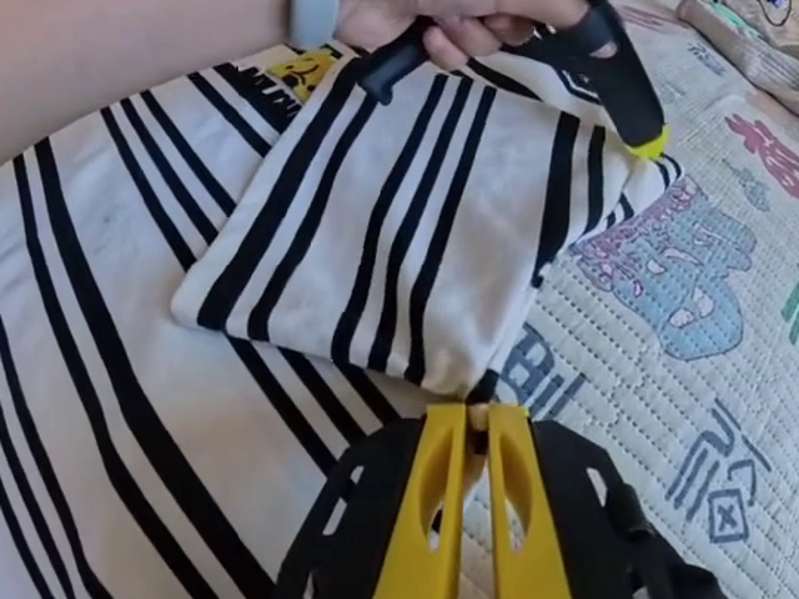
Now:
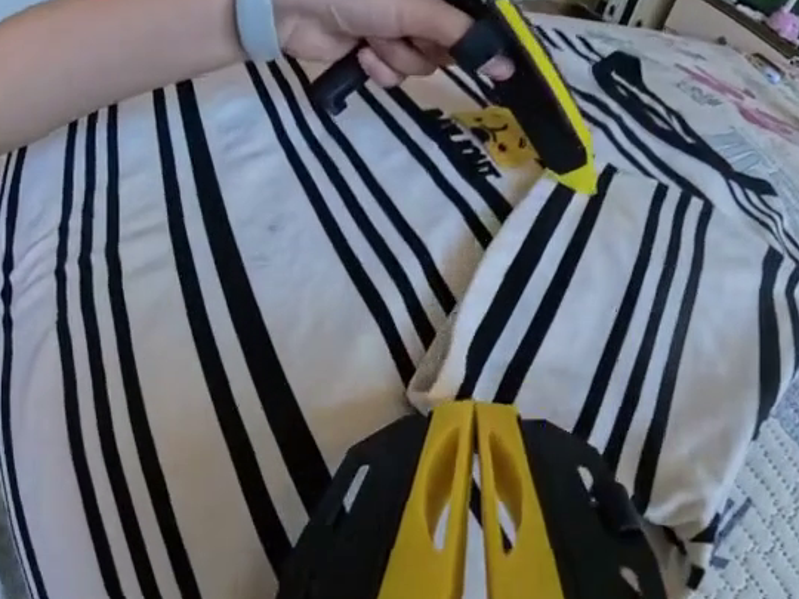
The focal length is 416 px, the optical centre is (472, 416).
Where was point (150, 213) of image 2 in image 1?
[12, 235]
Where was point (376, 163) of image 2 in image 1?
[192, 134]
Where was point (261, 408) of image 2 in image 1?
[107, 374]
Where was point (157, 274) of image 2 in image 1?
[22, 286]
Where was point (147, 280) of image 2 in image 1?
[14, 293]
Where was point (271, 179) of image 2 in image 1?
[105, 175]
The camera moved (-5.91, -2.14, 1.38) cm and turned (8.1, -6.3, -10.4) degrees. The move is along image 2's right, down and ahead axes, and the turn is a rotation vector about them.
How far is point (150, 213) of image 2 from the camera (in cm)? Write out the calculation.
Match in image 1: (12, 235)
Lens distortion: too large to triangulate
Depth ~ 16.3 cm
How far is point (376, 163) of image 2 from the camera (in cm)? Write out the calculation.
Match in image 1: (192, 134)
Lens distortion: too large to triangulate
Depth ~ 20.6 cm
